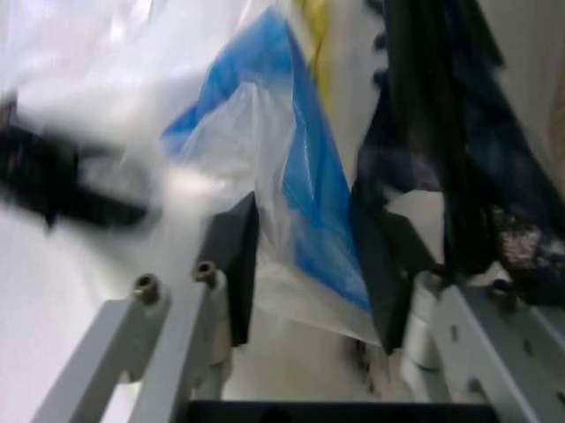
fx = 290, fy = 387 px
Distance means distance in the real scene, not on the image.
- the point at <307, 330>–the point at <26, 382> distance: 210 millimetres.
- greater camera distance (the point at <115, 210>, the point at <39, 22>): The point at <39, 22>.
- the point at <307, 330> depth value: 258 millimetres.
